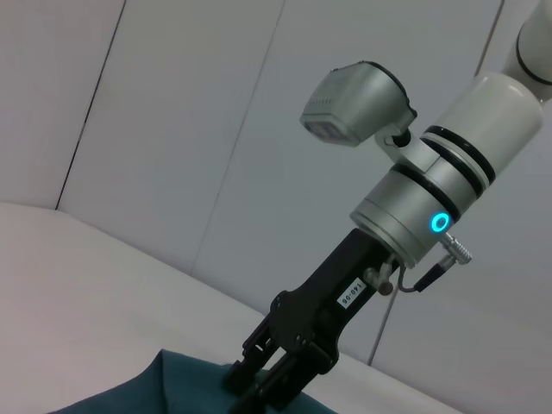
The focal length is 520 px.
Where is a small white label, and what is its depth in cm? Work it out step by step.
Pixel: (351, 296)
Endpoints: (341, 305), (361, 281)
Apparent size = sqrt((361 - 341)^2 + (305 - 281)^2) = 31 px
Physical size: about 2.5 cm
Depth = focal length * physical size / apparent size = 520 * 2.5 / 31 = 41.9 cm
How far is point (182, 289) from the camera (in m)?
0.91
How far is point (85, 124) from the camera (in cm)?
120.3
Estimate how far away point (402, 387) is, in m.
0.81
